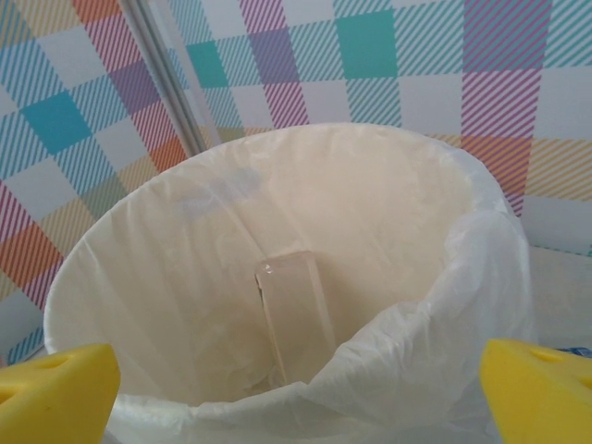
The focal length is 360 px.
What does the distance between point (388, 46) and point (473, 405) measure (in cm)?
48.0

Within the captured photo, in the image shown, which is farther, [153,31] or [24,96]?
[153,31]

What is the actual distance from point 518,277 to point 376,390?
7.8cm

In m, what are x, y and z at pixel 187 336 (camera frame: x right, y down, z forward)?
(-0.099, 0.107, 0.342)

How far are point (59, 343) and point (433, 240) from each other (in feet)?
0.803

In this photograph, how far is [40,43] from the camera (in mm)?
613

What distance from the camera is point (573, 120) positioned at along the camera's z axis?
0.432 meters

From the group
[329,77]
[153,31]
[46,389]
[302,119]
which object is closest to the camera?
[46,389]

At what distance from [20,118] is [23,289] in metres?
0.304

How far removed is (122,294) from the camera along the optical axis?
270 mm

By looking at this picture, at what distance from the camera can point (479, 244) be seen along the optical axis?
0.152 m

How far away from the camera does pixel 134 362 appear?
0.256 m

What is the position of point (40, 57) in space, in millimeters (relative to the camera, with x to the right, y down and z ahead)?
(-431, -283, 616)

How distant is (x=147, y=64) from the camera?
766 mm

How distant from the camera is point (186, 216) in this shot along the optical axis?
1.103 ft

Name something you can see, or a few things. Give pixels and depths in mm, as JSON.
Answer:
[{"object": "lined bin", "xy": [444, 305], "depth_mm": 141}]

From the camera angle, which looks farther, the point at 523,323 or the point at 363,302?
the point at 363,302

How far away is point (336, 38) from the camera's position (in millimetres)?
540
